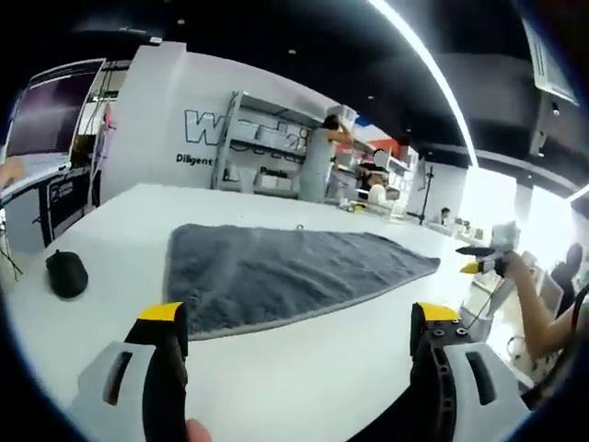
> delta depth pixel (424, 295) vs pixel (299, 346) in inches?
~5.8 inches
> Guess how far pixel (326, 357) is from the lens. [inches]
~6.1 inches
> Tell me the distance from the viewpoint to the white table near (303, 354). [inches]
~6.1 inches
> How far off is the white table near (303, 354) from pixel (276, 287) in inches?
~4.4 inches
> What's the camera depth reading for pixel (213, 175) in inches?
~98.1 inches
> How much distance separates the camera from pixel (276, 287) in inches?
~10.1 inches
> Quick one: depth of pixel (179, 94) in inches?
~73.7 inches
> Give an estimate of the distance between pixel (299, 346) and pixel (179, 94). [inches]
~117.9 inches
